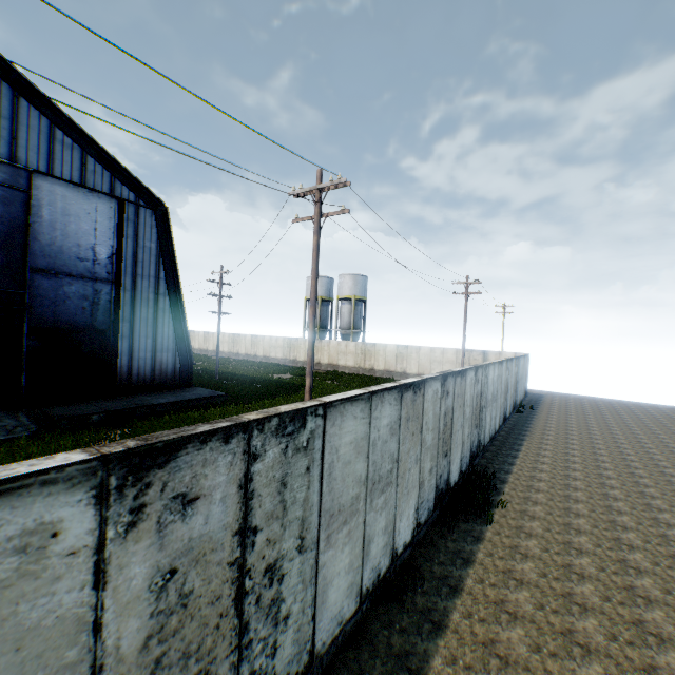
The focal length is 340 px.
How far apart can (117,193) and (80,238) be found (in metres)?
3.21

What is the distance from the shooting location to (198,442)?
9.14 ft

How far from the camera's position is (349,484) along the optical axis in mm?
4852

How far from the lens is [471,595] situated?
6.20m

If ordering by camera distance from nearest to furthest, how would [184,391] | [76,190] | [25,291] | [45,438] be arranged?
1. [45,438]
2. [25,291]
3. [76,190]
4. [184,391]

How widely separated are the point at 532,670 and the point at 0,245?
2132 centimetres

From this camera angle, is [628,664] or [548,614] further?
[548,614]

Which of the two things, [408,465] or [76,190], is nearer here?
[408,465]

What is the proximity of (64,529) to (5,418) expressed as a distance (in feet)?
54.1

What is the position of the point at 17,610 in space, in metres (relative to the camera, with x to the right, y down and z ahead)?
(-1.79, 1.53, 1.89)

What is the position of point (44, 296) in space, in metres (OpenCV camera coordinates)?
(-13.60, -1.89, 15.69)

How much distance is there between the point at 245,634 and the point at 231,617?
13.5 inches

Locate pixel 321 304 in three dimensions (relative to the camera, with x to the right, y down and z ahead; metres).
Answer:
(-2.38, -4.83, 49.09)

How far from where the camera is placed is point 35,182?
49.9ft

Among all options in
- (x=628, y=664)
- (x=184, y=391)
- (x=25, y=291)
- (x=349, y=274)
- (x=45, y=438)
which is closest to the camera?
(x=628, y=664)

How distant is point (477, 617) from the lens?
5.71 m

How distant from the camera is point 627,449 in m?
15.6

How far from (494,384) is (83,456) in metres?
15.1

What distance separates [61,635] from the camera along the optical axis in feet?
6.79

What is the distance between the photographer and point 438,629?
544cm

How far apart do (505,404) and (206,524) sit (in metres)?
18.3

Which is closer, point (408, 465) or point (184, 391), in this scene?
point (408, 465)

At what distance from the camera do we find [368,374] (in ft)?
121
